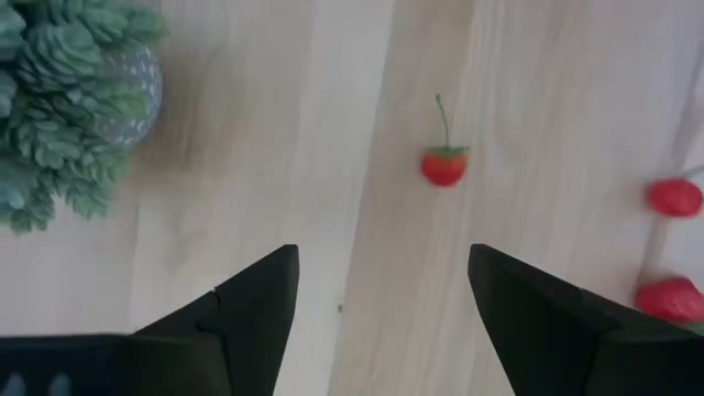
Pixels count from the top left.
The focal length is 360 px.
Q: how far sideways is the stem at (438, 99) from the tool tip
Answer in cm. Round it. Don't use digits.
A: Four centimetres to the right.
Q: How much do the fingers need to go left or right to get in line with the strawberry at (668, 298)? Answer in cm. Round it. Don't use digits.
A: Eighteen centimetres to the right.
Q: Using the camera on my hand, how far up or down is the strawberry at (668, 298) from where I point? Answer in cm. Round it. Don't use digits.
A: Seven centimetres down.
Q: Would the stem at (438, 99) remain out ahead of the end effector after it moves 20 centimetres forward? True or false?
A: False.
